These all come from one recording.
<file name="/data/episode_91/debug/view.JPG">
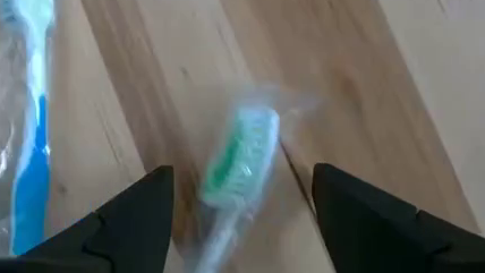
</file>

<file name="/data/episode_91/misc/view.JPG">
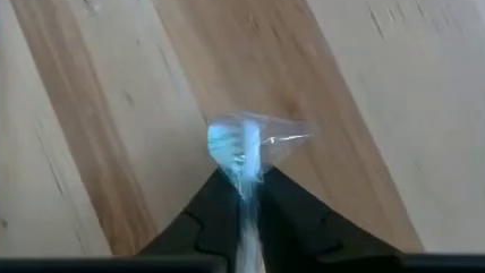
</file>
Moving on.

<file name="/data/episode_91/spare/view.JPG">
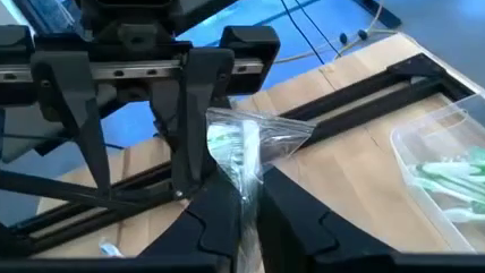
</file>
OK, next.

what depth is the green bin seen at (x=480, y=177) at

Somewhere near 396 mm.

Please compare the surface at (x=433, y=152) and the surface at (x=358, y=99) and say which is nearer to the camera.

That would be the surface at (x=433, y=152).

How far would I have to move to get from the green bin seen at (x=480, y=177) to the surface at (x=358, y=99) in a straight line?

Roughly 235 mm.

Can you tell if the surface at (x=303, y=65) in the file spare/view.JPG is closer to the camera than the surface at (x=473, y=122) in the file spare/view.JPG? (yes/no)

no

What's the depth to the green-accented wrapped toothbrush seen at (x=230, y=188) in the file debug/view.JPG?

Around 115 mm.

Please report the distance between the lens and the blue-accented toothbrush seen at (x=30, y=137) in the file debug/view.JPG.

117 mm or so.

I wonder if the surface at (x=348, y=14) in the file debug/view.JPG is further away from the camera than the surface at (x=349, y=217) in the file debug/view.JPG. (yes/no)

yes

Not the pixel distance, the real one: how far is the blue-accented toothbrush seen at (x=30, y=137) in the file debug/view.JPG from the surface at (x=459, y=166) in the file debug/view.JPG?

Around 135 mm, point to point.

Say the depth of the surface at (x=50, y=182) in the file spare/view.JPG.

About 529 mm from the camera.

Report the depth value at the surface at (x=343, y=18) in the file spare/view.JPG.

The depth is 2510 mm.

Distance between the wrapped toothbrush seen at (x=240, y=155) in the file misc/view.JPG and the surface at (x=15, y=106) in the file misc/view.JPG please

~76 mm

